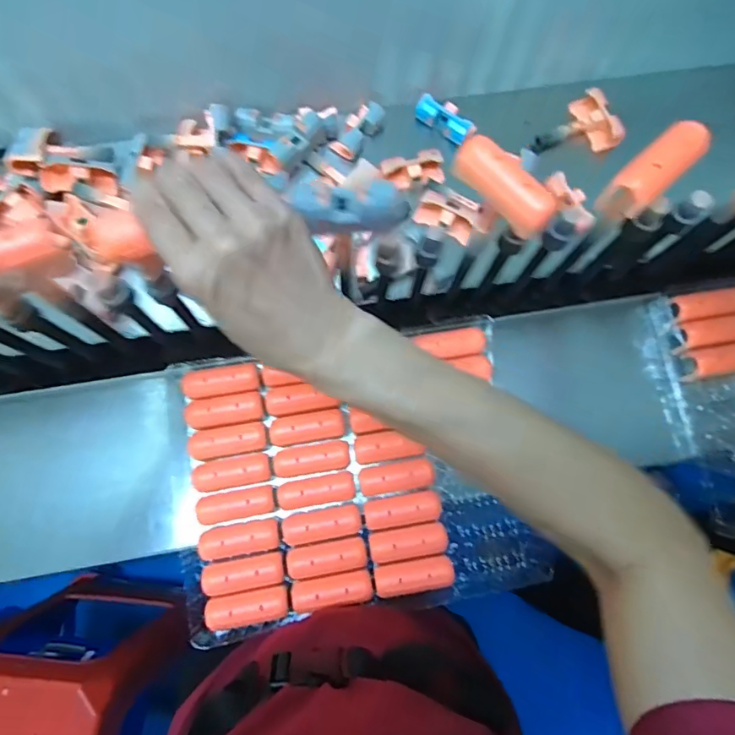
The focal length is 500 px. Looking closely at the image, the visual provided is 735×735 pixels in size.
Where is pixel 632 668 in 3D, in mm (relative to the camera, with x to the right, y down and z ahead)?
(133, 151, 252)

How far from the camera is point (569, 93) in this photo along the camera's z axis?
654 millimetres

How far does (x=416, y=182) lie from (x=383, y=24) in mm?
182

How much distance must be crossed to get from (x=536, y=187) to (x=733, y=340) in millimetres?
376

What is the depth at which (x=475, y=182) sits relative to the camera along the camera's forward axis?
350mm

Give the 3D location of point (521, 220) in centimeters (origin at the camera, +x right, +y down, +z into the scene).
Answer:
(10.6, -10.0, 34.4)

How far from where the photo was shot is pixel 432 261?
17.13 inches

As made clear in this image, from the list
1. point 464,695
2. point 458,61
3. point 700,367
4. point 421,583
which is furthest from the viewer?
point 458,61

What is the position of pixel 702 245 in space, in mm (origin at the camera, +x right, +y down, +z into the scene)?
(353, -129, 530)

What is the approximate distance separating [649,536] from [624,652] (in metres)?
0.060

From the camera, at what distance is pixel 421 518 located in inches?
19.70

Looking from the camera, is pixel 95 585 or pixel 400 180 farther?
pixel 95 585

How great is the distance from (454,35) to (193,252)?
51.1cm

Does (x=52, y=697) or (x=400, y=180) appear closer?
(x=400, y=180)

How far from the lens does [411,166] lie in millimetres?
607

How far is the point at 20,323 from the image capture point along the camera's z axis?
16.06 inches

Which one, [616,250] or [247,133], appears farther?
[247,133]

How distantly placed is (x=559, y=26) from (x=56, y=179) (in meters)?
0.609

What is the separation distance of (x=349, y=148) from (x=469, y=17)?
19.8 cm

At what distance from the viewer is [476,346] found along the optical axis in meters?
0.548

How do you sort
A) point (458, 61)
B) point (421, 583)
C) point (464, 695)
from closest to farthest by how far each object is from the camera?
1. point (464, 695)
2. point (421, 583)
3. point (458, 61)

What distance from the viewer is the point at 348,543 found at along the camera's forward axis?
1.618 ft

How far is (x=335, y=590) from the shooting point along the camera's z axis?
1.589ft
